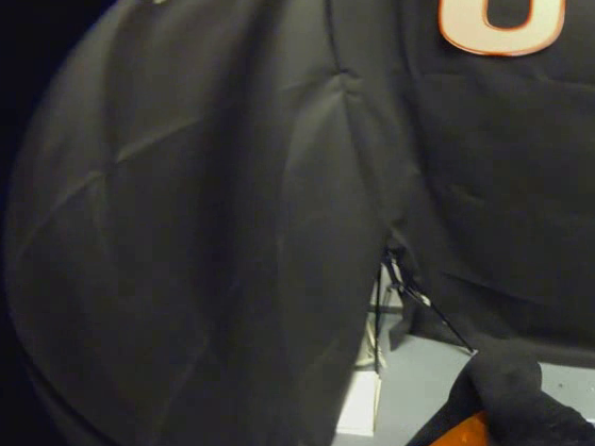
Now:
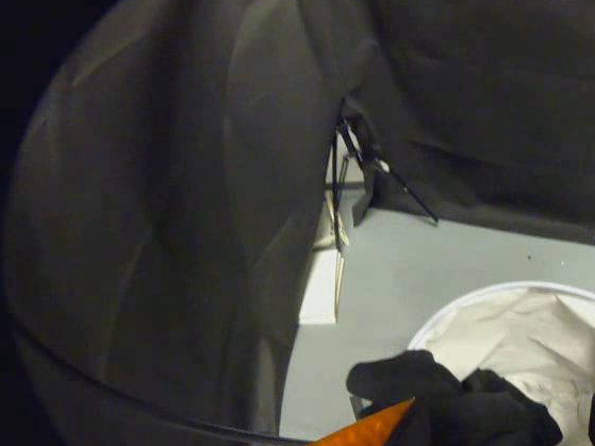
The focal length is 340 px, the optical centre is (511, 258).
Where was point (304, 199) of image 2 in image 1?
[350, 318]
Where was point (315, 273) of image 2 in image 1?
[354, 389]
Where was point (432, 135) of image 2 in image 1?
[472, 270]
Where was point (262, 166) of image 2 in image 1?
[309, 284]
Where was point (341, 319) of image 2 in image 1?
[377, 434]
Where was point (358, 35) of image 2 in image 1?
[405, 165]
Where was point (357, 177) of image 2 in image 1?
[397, 303]
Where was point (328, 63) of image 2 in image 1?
[376, 190]
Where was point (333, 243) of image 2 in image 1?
[372, 364]
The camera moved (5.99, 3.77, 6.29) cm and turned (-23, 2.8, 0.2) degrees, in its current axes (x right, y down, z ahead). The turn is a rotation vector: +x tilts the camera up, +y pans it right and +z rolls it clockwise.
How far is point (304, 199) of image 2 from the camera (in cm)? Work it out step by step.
Same point in image 1: (350, 318)
Lens distortion: too large to triangulate
Estimated depth ≈ 88.5 cm
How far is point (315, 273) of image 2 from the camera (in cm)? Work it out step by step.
Same point in image 1: (354, 389)
Lens distortion: too large to triangulate
Estimated depth ≈ 104.8 cm
